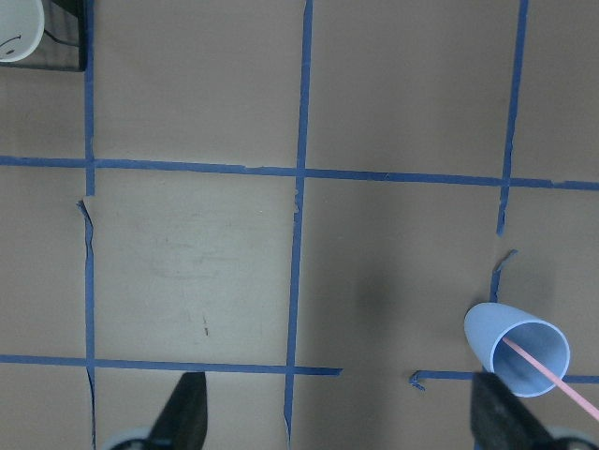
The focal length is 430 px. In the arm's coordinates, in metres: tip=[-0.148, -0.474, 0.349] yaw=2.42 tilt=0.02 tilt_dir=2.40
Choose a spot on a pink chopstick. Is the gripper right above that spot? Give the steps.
Pink chopstick: pixel (554, 379)
Spot straight below the gripper: (306, 243)
Gap right in the picture ≈ 0.220 m
Gap up in the picture ≈ -0.106 m
Picture right, in the arm's axes = (cos(yaw), sin(yaw)) = (cos(2.42), sin(2.42)) = (-0.751, 0.661)
Picture up, in the arm's axes = (-sin(yaw), cos(yaw)) = (-0.661, -0.751)
Move = gap right * picture right + gap up * picture up = 0.220 * (-0.751, 0.661) + (-0.106) * (-0.661, -0.751) = (-0.095, 0.225) m
New position = tip + move = (-0.148, -0.474) + (-0.095, 0.225) = (-0.243, -0.249) m
Length of the move = sqrt((-0.095)^2 + 0.225^2) = 0.244 m
Lined up (within 0.02 m)? 0.244 >= 0.02, so no
